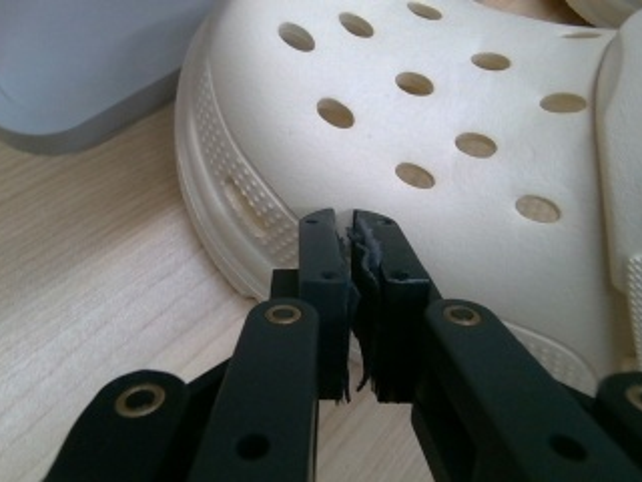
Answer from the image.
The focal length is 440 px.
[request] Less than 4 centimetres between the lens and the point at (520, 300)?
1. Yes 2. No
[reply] 2.
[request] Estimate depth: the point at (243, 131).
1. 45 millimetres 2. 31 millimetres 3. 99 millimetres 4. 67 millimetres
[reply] 3.
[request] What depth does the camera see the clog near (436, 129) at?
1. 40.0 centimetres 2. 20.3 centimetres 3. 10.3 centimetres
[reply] 3.
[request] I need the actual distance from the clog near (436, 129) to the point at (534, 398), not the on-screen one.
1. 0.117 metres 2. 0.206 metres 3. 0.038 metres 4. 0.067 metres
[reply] 4.
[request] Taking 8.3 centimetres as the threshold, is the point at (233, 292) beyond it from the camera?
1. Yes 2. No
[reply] 1.
